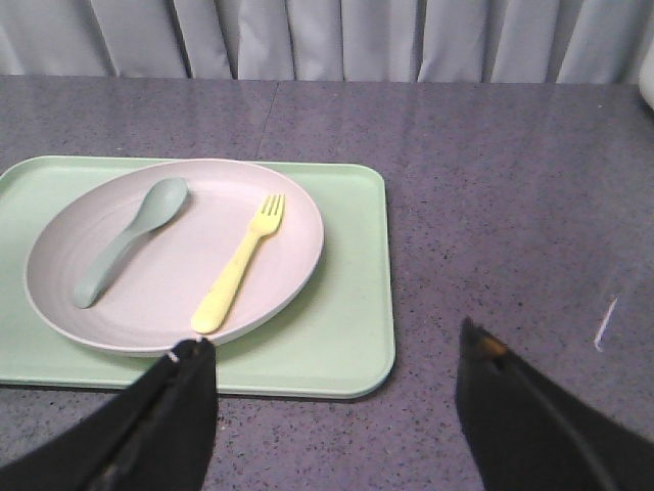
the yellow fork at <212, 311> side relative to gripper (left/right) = Left
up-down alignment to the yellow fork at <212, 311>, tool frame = Down 11.0 cm
